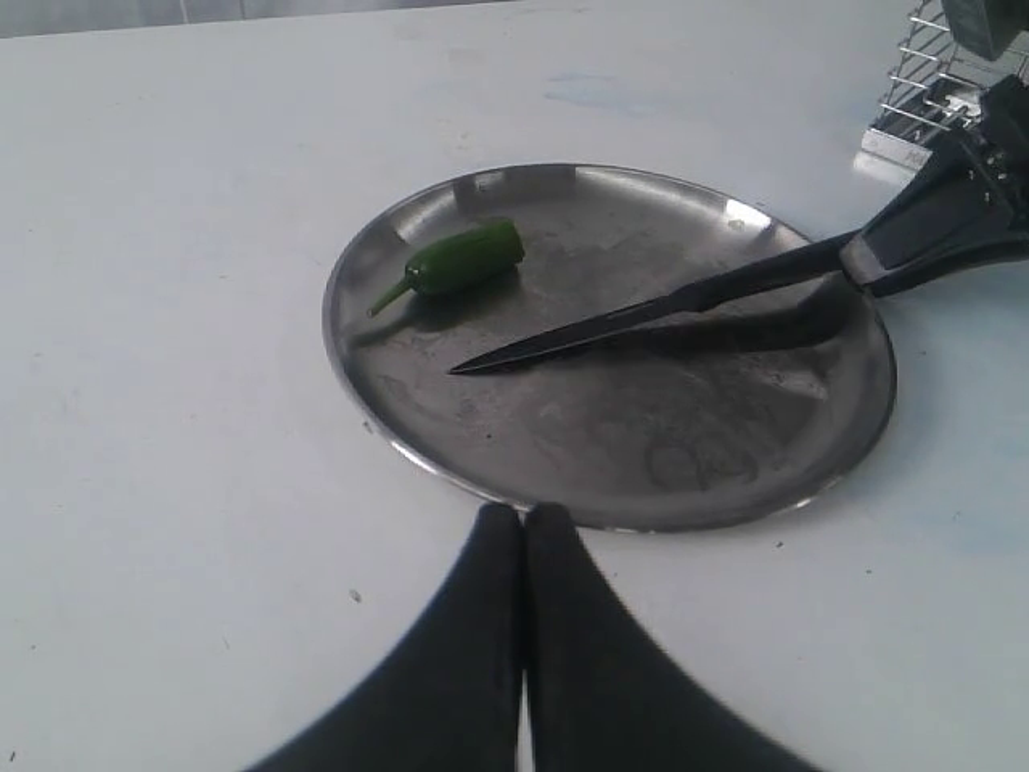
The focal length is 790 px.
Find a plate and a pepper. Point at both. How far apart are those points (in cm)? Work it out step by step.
Plate: at (643, 468), depth ≈ 30.3 cm
Pepper: at (465, 256), depth ≈ 37.9 cm
Gap across the image ≈ 11.6 cm
Depth gap = 37.9 − 30.3 = 7.6 cm
Total distance = √(gap across the image² + depth gap²) = √(11.6² + 7.6²) = 13.9 cm
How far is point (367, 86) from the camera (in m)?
0.585
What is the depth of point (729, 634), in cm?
25.3
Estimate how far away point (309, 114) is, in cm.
54.0
